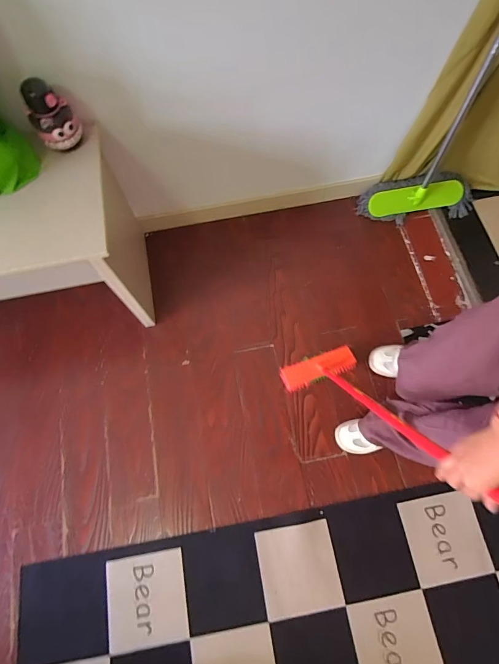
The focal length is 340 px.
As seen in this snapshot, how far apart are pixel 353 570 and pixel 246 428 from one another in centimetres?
50.5

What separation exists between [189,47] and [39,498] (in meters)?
1.302

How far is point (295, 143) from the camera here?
1153 millimetres

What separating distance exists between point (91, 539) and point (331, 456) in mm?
777

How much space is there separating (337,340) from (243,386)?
1.241 feet

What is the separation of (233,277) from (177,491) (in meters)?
0.770

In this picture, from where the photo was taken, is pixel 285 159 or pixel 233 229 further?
pixel 233 229

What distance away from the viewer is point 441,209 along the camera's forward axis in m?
1.382

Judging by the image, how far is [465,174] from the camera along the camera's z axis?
1.356 meters

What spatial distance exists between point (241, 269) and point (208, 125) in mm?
493

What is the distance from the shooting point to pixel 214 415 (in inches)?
45.15

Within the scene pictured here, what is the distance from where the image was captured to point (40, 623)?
0.961 metres

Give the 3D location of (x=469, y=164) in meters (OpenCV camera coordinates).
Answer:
(0.849, -0.647, 1.325)

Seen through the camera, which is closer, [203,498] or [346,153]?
[203,498]

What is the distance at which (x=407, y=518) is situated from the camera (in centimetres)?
104.0

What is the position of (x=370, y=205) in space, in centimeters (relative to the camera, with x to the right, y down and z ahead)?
(48.2, -50.4, 136.3)

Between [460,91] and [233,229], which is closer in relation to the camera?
[460,91]

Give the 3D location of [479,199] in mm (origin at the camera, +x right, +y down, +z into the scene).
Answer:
(946, -546, 1413)

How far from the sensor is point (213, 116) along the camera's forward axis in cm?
100.8

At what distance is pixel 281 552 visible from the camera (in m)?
1.009

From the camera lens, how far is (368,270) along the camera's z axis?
1.329 metres

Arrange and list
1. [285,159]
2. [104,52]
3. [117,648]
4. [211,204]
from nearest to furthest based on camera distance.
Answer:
[104,52] < [117,648] < [285,159] < [211,204]

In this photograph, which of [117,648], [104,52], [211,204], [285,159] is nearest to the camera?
[104,52]
